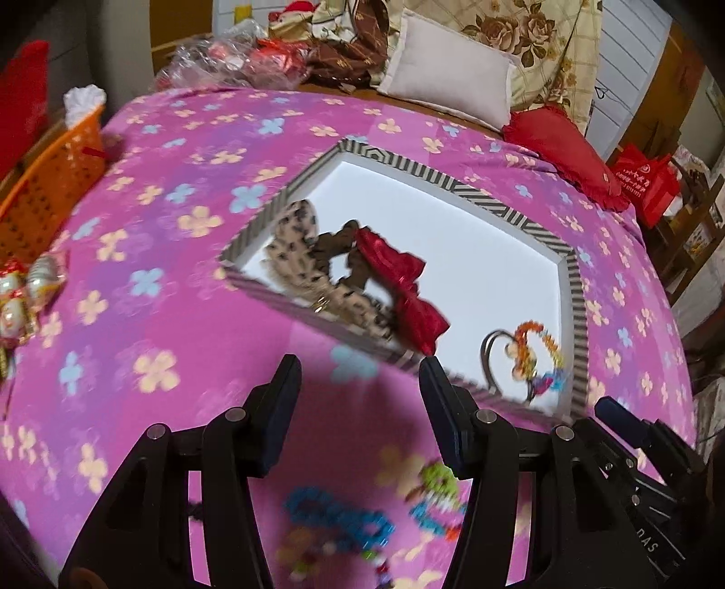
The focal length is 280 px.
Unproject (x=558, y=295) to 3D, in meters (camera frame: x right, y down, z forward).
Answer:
(0.242, -0.002, 0.276)

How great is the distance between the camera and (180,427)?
0.154m

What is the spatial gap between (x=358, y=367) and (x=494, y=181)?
373mm

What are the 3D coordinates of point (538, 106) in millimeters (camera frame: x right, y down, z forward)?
(621, -654, 643)

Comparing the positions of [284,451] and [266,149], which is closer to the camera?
[284,451]

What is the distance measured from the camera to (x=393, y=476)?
0.162 meters

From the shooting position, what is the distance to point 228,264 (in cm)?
18.6

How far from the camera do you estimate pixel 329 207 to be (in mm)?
282

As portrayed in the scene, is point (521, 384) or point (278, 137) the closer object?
point (521, 384)

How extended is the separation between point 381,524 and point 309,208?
0.759ft

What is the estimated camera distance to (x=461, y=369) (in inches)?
8.29

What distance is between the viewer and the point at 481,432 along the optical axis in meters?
0.070

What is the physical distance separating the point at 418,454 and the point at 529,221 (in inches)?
11.17

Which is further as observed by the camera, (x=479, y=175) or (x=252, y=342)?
(x=479, y=175)

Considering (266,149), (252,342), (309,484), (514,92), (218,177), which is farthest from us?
(514,92)

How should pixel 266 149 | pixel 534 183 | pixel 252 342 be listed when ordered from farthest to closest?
pixel 534 183 → pixel 266 149 → pixel 252 342

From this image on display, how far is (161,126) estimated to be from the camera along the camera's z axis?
1.150 feet

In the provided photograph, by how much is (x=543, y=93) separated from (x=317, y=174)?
0.937 meters

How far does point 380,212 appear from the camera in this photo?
0.289 metres

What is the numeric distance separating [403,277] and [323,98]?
491 mm

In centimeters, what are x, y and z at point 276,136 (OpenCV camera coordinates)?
(-12.4, -24.0, 35.7)

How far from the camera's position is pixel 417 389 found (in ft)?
0.653

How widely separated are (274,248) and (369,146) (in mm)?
192
